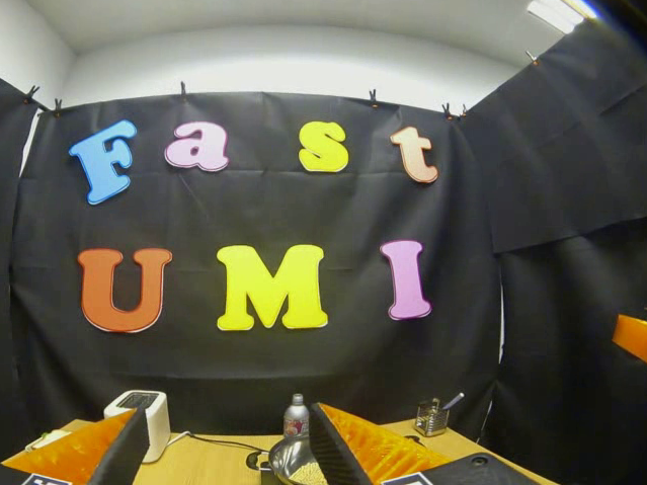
the depth at the point at <405, 110> (centimeters)? Digits only.
153.0
Is the point at <395, 400> further away from the camera than the point at <458, 239>? Yes or no?
no
The point at <138, 132> or the point at <233, 484>: which one is farther away from the camera?
point at <138, 132>
which one closer to camera, the point at <483, 313> or the point at <382, 179>?
point at <483, 313>
